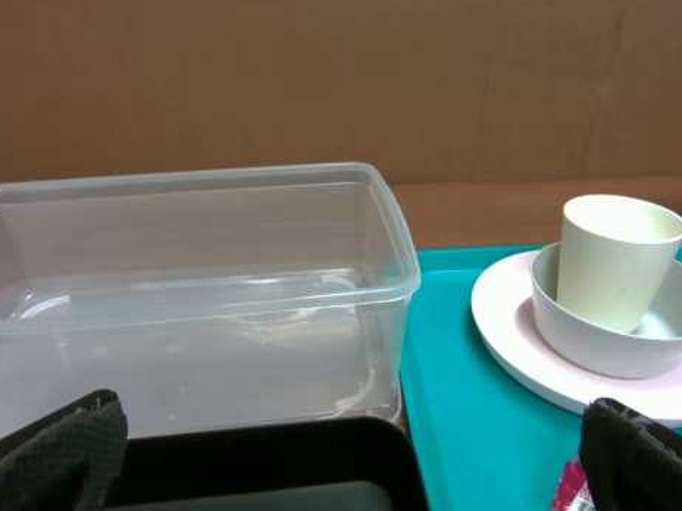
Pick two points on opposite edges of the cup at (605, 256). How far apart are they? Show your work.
Real size ≈ 6.9 cm
Edges: (562, 239), (663, 279)
Size in pixels = √((663 - 562)² + (279 - 239)²) = 109 px
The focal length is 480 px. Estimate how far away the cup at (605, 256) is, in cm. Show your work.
Depth = focal length × real size / size in pixels = 480 × 6.9 / 109 = 30.4 cm
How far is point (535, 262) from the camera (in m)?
0.346
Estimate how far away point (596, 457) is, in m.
0.091
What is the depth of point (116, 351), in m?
0.260
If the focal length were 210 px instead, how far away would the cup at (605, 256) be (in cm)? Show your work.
Depth = focal length × real size / size in pixels = 210 × 6.9 / 109 = 13.3 cm
